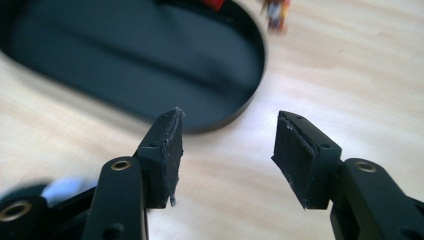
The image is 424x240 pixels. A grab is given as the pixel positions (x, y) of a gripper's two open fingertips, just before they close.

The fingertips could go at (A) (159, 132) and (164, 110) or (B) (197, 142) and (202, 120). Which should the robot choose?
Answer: B

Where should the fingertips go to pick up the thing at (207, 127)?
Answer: [[218, 112], [230, 135]]

